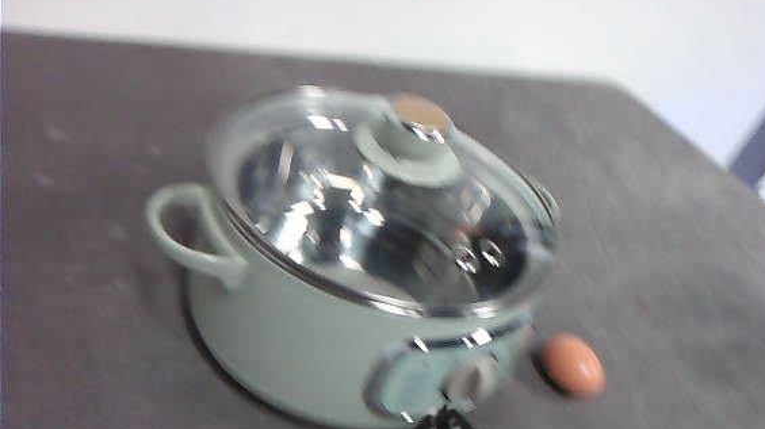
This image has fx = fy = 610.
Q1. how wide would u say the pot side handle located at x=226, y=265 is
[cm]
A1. ~3.4 centimeters

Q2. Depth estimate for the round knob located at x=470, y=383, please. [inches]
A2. ~15.0 inches

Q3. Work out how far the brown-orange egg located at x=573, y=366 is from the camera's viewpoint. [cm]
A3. ~52.1 centimeters

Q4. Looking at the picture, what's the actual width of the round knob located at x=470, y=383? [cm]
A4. ~3.7 centimeters

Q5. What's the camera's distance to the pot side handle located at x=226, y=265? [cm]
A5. ~34.1 centimeters

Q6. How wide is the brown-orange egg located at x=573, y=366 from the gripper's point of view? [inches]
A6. ~2.4 inches

